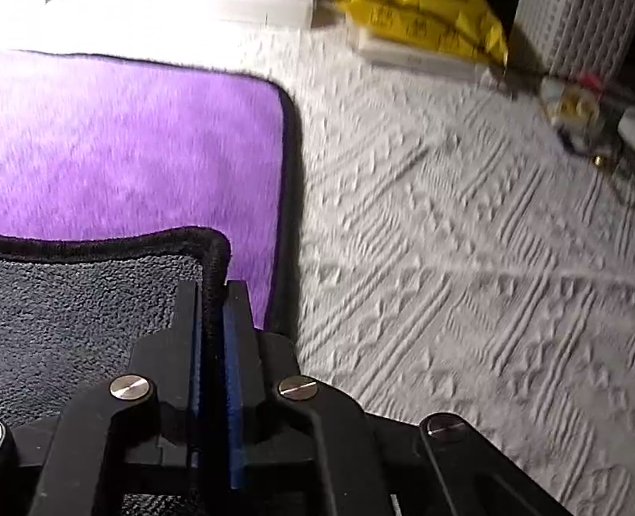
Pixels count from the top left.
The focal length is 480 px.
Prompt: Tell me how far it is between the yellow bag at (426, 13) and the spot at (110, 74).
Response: 234mm

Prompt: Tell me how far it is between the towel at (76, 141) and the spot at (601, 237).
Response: 326mm

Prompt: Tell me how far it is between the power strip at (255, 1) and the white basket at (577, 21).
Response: 284mm

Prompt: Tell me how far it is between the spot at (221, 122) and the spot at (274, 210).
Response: 75mm

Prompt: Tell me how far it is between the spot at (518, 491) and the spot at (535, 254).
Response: 215mm

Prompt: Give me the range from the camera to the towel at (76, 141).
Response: 236mm

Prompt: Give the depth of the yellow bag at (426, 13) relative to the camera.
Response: 318mm

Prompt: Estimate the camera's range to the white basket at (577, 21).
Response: 328mm

